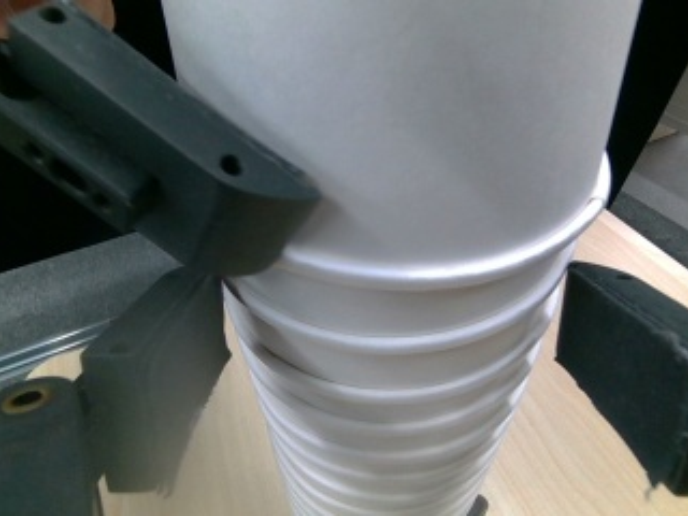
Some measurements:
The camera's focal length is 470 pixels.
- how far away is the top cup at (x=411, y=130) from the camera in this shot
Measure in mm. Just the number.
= 57
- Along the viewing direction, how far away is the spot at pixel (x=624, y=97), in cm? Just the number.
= 101.8
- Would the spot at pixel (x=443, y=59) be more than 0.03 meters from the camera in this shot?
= Yes.
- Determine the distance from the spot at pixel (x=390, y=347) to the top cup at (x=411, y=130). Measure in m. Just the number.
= 0.038
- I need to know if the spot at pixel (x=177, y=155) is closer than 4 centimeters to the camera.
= No.
